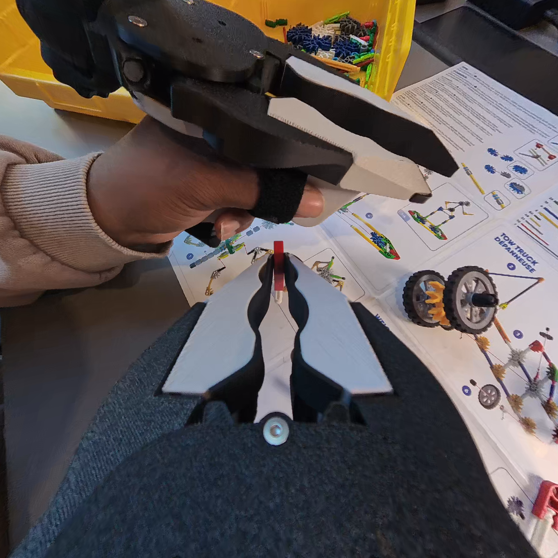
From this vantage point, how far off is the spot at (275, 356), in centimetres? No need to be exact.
Roughly 19 centimetres.
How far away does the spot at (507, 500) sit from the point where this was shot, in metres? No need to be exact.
Roughly 0.15 metres.
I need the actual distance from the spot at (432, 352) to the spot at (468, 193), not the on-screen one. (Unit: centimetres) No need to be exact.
Roughly 16 centimetres.
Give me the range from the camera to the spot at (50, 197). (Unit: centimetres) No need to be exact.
Roughly 12 centimetres.
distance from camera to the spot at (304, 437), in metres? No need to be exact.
Roughly 0.05 metres.
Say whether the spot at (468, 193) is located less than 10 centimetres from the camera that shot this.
Nope.
